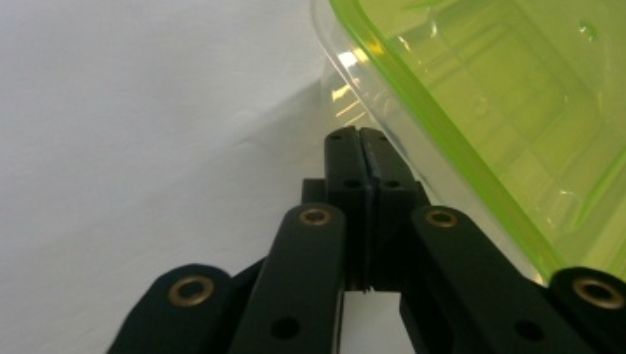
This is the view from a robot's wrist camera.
If I'm looking through this camera, how far away is the spot at pixel (250, 84), in mm? Number only.

131

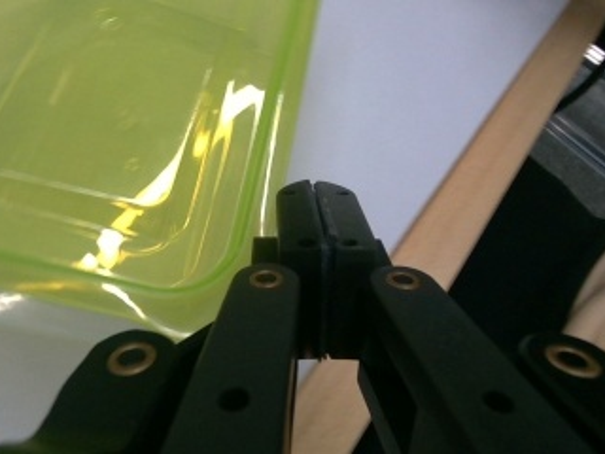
If I'm looking through this camera, how far away is the spot at pixel (549, 184), in mm? Number only.

344

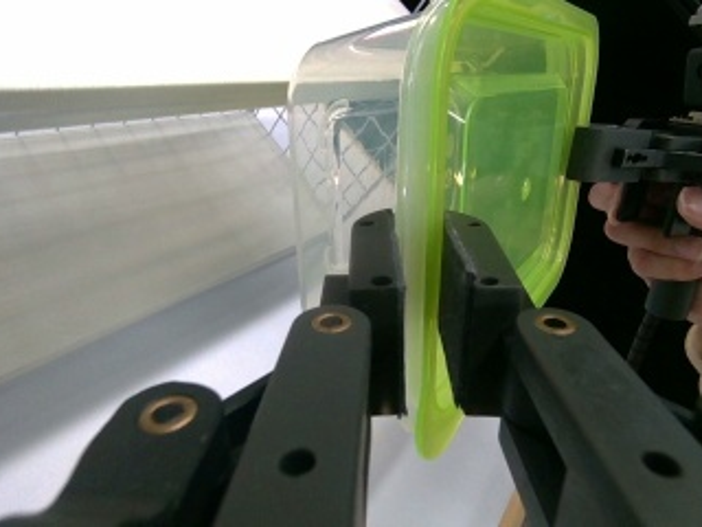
If I'm looking through this camera, how far away is the spot at pixel (262, 150), in mm? Number only.

483

